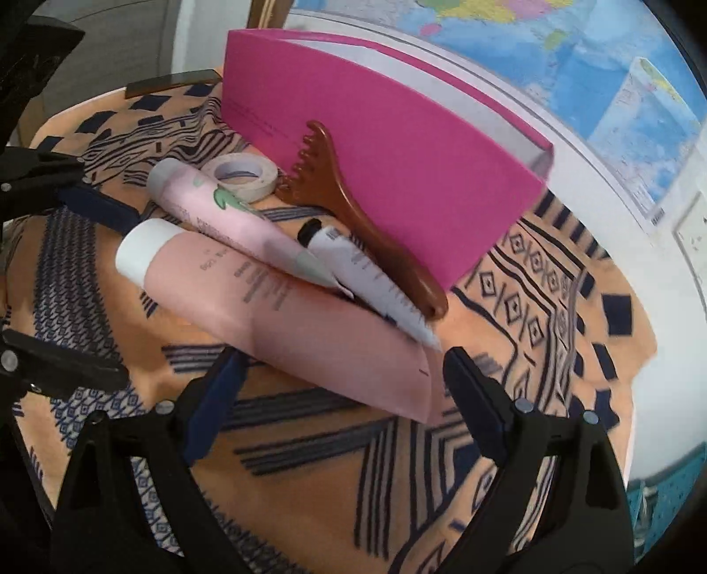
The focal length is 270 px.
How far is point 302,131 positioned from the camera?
172 mm

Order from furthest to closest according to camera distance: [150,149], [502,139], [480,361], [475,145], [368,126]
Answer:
[502,139]
[150,149]
[480,361]
[368,126]
[475,145]

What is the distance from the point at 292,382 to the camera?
119mm

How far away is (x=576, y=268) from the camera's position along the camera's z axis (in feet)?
0.837

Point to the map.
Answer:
(597,66)

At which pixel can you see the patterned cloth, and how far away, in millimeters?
[553, 309], 216 millimeters

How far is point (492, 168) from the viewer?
103mm

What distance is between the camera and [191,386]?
0.076 meters

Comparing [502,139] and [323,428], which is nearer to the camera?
[323,428]

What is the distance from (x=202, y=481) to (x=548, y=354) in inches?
9.82

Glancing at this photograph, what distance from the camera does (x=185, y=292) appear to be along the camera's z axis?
9.9 cm

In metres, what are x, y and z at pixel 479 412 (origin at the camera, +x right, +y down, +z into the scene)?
(0.045, 0.045, 0.074)

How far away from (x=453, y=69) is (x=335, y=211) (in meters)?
0.325

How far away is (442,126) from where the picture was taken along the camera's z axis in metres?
0.108

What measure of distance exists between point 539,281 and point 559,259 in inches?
3.04

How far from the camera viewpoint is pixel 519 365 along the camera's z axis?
6.33 inches

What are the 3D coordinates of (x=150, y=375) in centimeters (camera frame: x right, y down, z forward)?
(-8.9, 4.6, 9.6)

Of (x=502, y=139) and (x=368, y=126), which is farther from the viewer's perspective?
(x=502, y=139)

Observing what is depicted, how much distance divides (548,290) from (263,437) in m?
0.296
